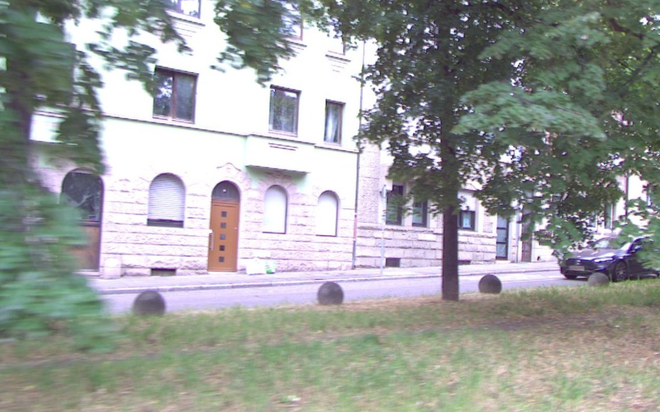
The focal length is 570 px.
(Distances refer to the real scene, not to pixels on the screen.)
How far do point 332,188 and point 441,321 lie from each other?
1330 cm

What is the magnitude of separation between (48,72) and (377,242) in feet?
65.2

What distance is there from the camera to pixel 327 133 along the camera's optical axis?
21.5 meters

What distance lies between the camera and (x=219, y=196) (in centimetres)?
1893

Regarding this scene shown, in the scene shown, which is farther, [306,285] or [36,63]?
[306,285]

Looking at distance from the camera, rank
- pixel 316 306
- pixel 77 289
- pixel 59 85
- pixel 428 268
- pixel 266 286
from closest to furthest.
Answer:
pixel 77 289 < pixel 59 85 < pixel 316 306 < pixel 266 286 < pixel 428 268

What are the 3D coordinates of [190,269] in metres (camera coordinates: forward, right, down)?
(18.16, -4.44, 1.94)

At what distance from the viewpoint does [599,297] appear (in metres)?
10.4

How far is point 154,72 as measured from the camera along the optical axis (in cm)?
389

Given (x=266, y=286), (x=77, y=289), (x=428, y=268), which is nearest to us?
(x=77, y=289)

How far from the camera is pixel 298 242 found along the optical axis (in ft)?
66.1

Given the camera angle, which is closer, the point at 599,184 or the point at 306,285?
the point at 599,184

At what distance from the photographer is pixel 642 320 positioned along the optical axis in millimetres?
8264

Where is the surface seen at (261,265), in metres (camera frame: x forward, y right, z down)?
(19.02, -2.27, 1.90)

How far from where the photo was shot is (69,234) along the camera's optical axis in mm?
2378

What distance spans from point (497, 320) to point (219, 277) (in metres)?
10.7

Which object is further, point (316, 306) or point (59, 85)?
point (316, 306)

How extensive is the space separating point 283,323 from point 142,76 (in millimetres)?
4321

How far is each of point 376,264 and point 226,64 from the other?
718 inches

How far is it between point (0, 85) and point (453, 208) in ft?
23.2

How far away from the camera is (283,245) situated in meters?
19.9

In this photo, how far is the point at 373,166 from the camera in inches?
864

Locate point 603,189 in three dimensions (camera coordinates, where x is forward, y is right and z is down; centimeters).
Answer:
(1117, 529, -31)
